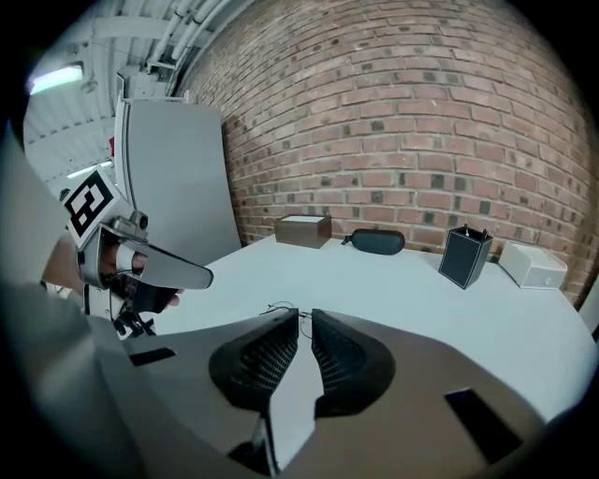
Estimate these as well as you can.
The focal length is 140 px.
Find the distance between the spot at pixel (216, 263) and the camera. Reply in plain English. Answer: The spot at pixel (216, 263) has a depth from the camera of 462 mm.
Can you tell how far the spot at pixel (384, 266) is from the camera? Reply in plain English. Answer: The distance from the camera to the spot at pixel (384, 266) is 356 mm.
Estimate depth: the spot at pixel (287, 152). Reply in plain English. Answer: The camera sees the spot at pixel (287, 152) at a depth of 547 mm.
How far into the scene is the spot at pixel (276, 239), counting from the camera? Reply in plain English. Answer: The depth of the spot at pixel (276, 239) is 589 mm.
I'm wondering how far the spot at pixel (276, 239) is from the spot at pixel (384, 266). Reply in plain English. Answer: From the spot at pixel (384, 266) to the spot at pixel (276, 239) it is 415 mm.
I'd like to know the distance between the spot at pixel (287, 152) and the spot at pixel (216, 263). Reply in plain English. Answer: The real-world distance between the spot at pixel (287, 152) and the spot at pixel (216, 263) is approximately 532 mm.
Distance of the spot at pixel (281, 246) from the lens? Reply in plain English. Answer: The spot at pixel (281, 246) lies at roughly 549 mm from the camera.
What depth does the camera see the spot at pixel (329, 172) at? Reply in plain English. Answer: The depth of the spot at pixel (329, 172) is 491 mm.
